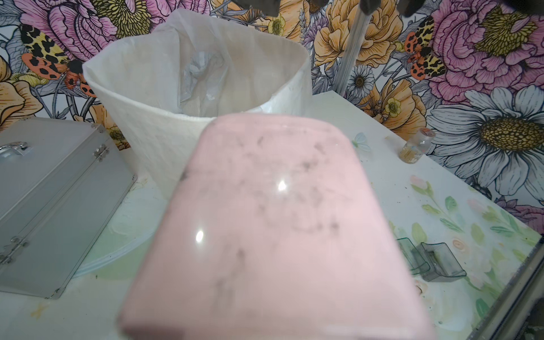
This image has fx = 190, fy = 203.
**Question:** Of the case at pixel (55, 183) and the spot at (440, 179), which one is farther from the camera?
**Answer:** The spot at (440, 179), it's more distant.

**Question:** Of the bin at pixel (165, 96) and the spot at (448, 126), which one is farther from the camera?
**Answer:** The spot at (448, 126), it's more distant.

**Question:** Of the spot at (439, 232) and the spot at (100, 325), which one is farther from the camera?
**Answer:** The spot at (439, 232), it's more distant.

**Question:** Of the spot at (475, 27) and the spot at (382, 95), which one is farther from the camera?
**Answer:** The spot at (382, 95), it's more distant.

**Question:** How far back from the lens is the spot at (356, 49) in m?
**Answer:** I'd estimate 0.743 meters.

